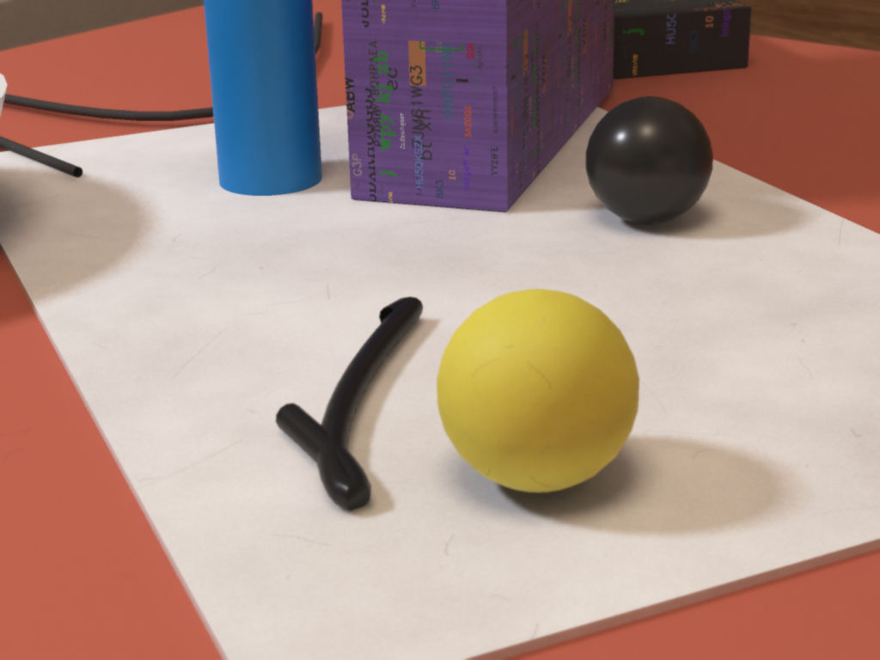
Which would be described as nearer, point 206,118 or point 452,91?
point 452,91

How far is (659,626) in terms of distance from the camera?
0.28 meters

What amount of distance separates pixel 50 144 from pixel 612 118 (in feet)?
0.79

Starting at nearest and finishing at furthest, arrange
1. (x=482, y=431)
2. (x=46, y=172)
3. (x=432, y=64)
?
1. (x=482, y=431)
2. (x=432, y=64)
3. (x=46, y=172)

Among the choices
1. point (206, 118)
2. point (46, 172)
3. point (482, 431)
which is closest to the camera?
point (482, 431)

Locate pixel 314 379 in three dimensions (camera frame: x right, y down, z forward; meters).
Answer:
(-0.032, 0.012, 0.375)

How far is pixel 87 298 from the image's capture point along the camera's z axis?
0.43 meters

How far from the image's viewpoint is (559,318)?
0.30 metres

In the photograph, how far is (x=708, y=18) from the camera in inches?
25.98

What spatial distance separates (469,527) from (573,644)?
0.139 ft

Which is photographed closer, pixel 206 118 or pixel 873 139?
pixel 873 139

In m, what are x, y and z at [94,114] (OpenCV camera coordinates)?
(-0.141, -0.088, 0.610)

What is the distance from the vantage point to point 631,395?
306mm

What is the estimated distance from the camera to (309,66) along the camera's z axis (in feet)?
1.66

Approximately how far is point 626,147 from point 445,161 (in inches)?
2.55

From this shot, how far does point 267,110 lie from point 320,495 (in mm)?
212

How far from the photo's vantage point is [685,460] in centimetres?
33.2

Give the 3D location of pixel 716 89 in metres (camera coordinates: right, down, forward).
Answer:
(0.118, -0.103, 0.640)

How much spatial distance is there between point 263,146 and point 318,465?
205 mm

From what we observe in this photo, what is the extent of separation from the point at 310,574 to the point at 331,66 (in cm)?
43.8

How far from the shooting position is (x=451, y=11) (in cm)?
46.9

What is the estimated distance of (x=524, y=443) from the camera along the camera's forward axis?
298 millimetres

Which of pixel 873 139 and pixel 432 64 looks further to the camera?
pixel 873 139
